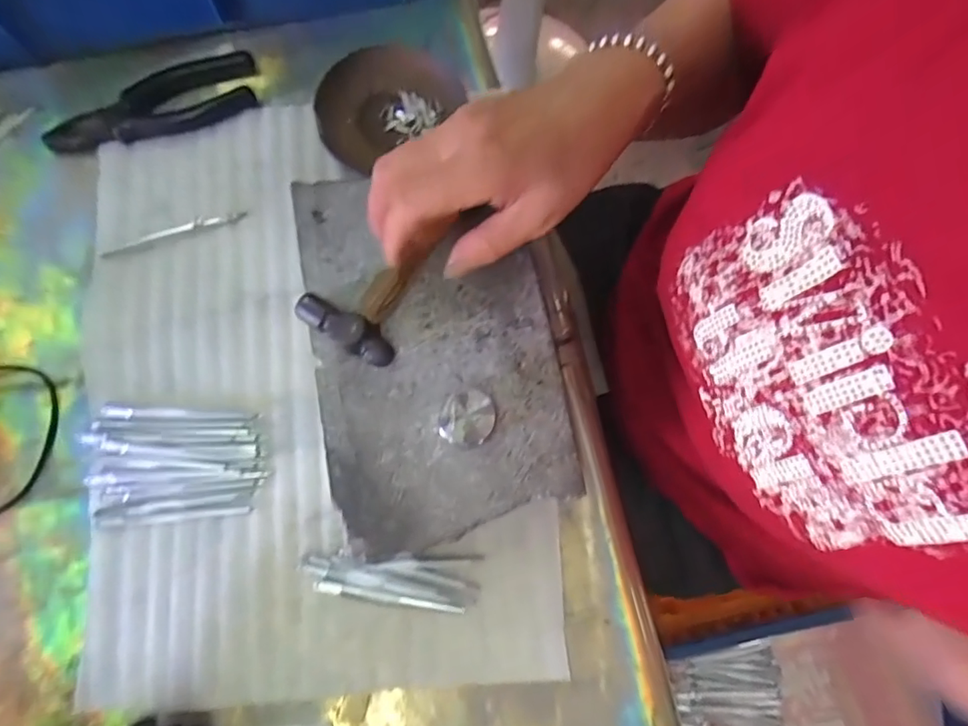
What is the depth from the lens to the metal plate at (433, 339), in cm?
33.0
